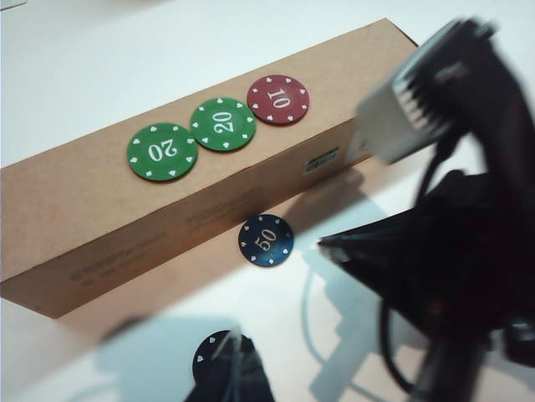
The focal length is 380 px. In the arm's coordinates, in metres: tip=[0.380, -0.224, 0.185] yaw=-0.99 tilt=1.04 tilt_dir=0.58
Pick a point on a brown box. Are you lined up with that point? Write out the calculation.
Brown box: at (100, 218)
Where the gripper would land if lowered straight down: (256, 397)
Gap right in the image: about -0.081 m
Gap up in the image: about 0.075 m
Image right, in the arm's axes = (cos(yaw), sin(yaw)) = (cos(-0.99), sin(-0.99)) = (0.549, -0.836)
Image up, in the arm's axes = (-sin(yaw), cos(yaw)) = (0.836, 0.549)
Move = gap right * image right + gap up * image up = -0.081 * (0.549, -0.836) + 0.075 * (0.836, 0.549) = (0.018, 0.109) m
Goal = tip + move = (0.380, -0.224) + (0.018, 0.109) = (0.398, -0.115) m
Distance to move = sqrt(0.018^2 + 0.109^2) = 0.110 m
Lined up (within 0.02 m)? 0.110 >= 0.02, so no
